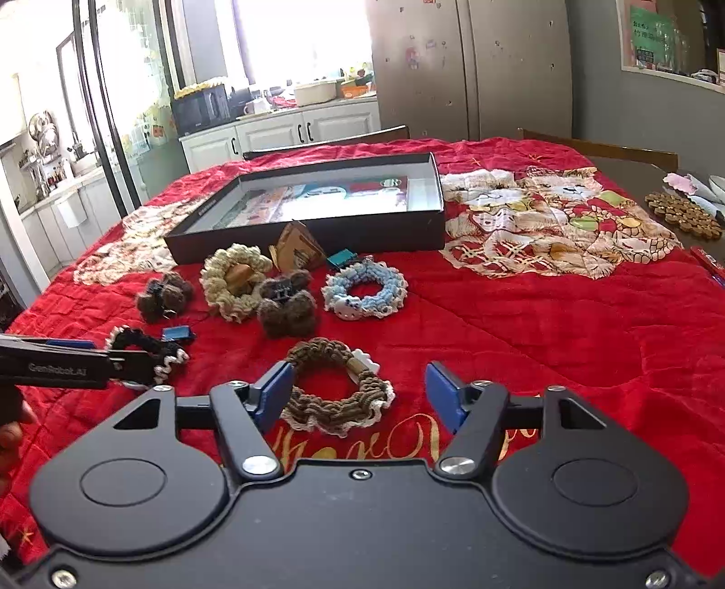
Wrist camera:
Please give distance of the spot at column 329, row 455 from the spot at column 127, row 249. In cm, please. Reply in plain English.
The segment joining the spot at column 329, row 455 and the spot at column 127, row 249 has a length of 49.5 centimetres.
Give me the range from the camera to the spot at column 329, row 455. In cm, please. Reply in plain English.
The distance from the camera to the spot at column 329, row 455 is 16.2 centimetres.
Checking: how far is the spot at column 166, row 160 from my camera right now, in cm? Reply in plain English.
Along the camera's viewing axis, the spot at column 166, row 160 is 194.7 centimetres out.
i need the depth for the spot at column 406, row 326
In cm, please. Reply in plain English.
The spot at column 406, row 326 lies at roughly 24.1 centimetres from the camera.
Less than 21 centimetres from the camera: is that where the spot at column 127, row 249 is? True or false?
false
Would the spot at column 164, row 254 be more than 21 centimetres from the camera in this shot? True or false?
true
